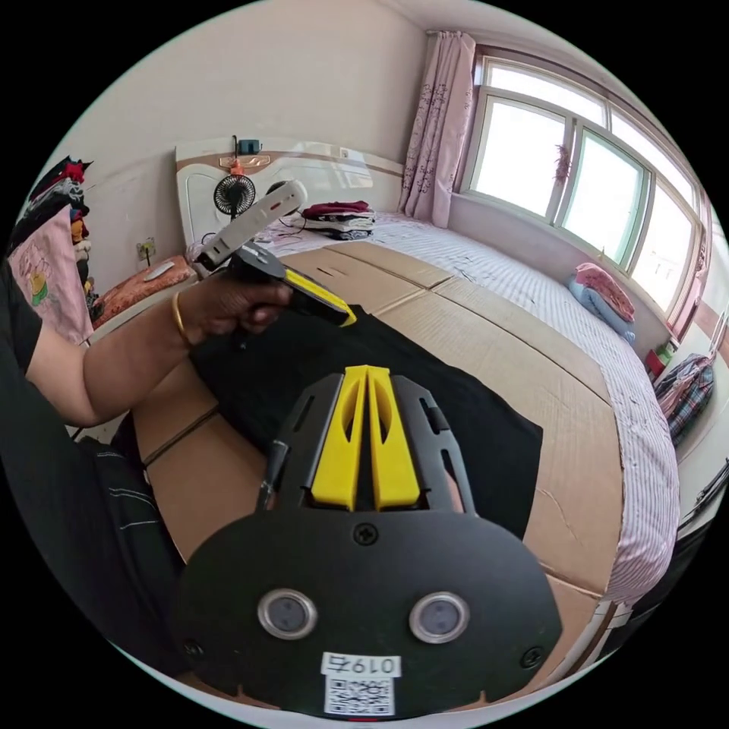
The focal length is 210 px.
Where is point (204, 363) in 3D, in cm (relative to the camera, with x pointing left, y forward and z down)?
(53.6, 62.0, -3.4)

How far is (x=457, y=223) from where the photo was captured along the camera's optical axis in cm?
398.8

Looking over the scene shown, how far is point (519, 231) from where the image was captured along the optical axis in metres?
3.27

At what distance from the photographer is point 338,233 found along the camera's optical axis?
2076mm

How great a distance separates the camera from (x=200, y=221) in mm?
1791

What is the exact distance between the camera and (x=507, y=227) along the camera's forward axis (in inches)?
133.19

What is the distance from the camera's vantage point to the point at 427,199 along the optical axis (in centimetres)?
393.6

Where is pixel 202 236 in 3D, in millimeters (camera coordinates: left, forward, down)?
(1995, 1912, -1722)

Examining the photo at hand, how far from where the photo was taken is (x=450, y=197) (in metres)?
3.70

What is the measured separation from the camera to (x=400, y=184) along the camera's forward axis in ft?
13.02

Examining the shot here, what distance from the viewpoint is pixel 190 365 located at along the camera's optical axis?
63.8cm
